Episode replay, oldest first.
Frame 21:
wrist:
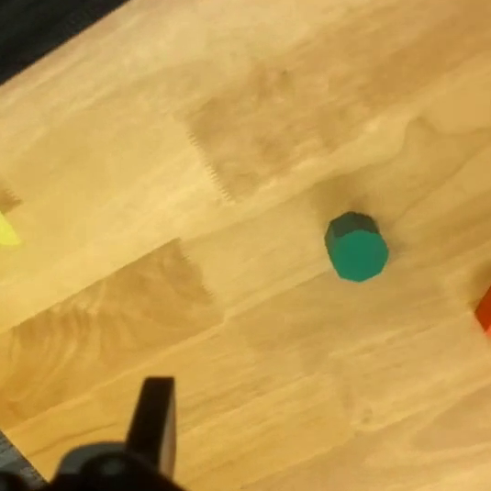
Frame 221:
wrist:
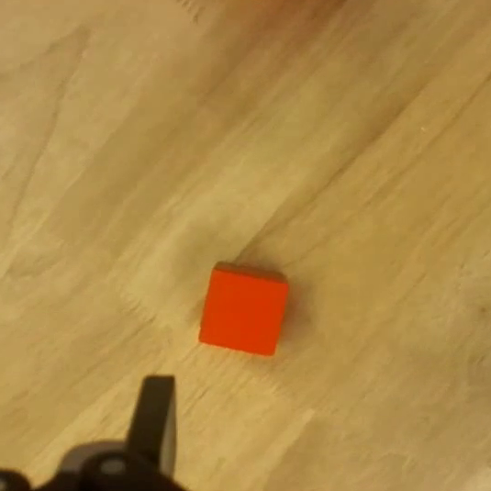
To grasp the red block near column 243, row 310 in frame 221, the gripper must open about 1.3 in.
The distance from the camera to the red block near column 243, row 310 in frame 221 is 11.0 in.
